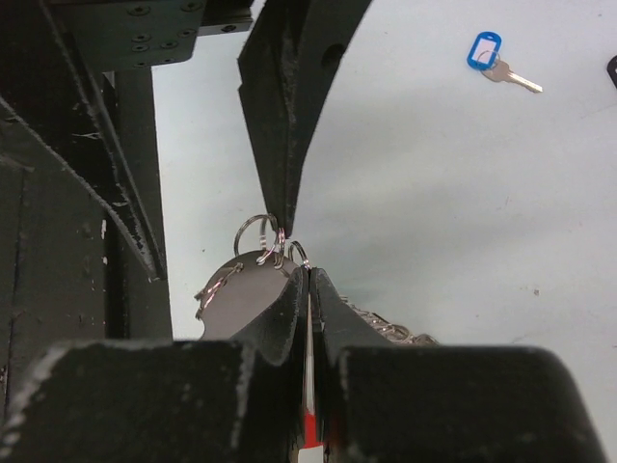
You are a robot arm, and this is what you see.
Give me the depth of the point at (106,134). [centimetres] 10.1 cm.
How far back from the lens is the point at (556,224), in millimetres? 277 mm.
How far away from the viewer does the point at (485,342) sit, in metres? 0.246 m.
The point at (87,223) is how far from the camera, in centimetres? 27.6 cm.
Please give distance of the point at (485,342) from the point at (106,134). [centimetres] 24.4 cm.
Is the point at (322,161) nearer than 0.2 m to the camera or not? No.
